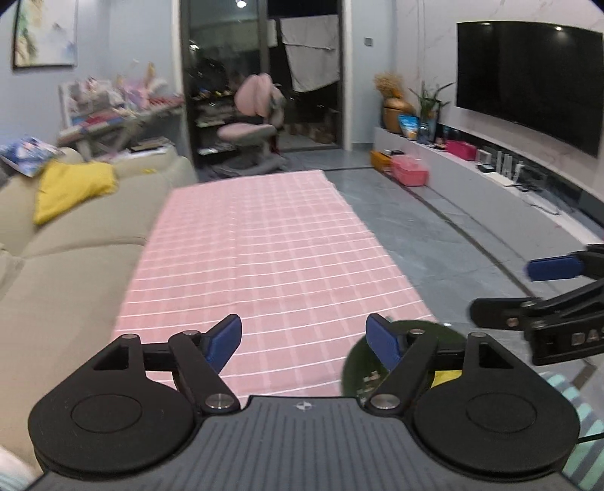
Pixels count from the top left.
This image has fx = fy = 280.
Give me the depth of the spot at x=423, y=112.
In camera coordinates, the spot at x=423, y=112 has a depth of 81.9 inches.

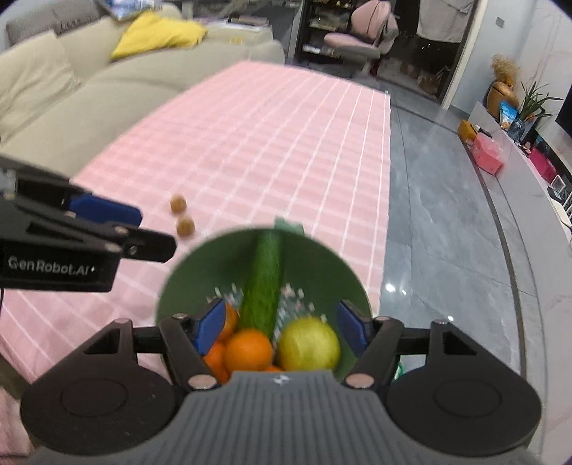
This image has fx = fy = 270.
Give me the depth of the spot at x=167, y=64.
In camera coordinates, the spot at x=167, y=64 has a depth of 32.6 inches.

